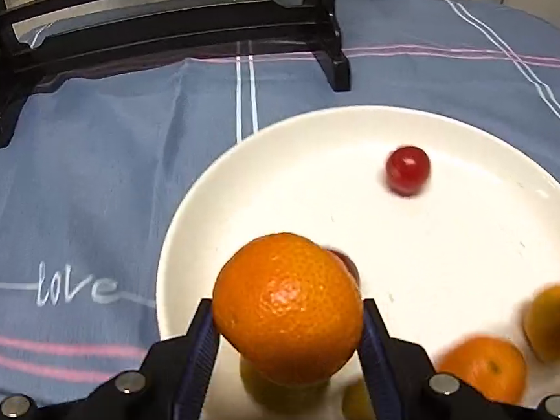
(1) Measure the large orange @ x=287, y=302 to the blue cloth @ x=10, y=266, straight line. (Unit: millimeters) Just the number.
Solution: 218
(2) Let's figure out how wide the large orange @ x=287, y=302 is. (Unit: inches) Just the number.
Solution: 1.6
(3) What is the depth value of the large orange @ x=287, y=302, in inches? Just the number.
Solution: 3.7
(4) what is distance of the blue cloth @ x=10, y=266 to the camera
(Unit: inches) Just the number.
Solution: 8.5
